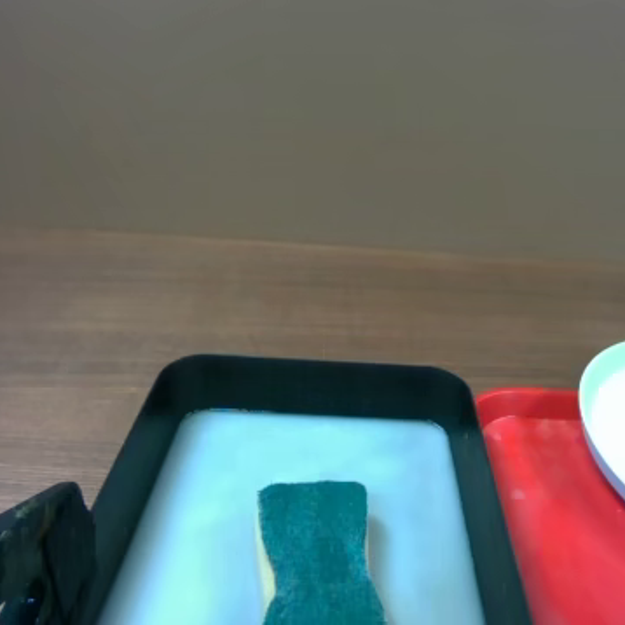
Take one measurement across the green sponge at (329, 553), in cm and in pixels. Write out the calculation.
True span ≈ 4.2 cm
Edge pixels: (267, 557), (363, 552)
Span in pixels = √((363 - 267)² + (557 - 552)²) = 96 px
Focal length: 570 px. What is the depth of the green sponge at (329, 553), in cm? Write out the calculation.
Distance = focal length × true span / span in pixels = 570 × 4.2 / 96 = 24.9 cm
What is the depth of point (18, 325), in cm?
43.3
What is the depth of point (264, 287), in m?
0.519
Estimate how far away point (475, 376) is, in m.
0.424
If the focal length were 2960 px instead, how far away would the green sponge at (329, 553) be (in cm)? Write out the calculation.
Distance = focal length × true span / span in pixels = 2960 × 4.2 / 96 = 129.5 cm
